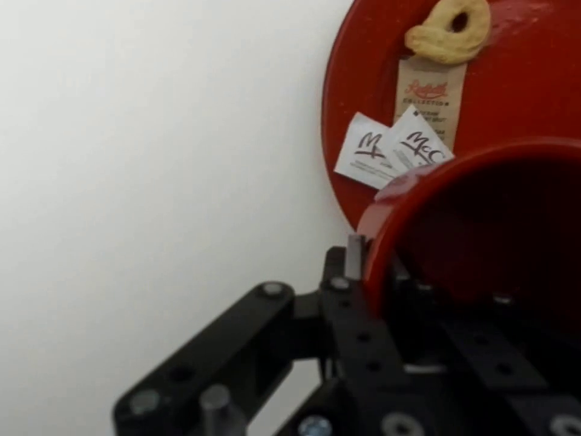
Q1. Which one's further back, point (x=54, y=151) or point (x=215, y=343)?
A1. point (x=54, y=151)

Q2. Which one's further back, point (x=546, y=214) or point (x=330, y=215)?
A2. point (x=330, y=215)

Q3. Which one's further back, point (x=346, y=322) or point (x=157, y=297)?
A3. point (x=157, y=297)

